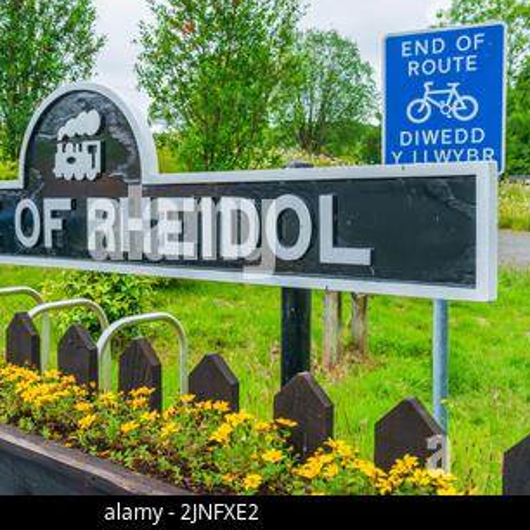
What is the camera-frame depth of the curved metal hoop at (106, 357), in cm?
227.4
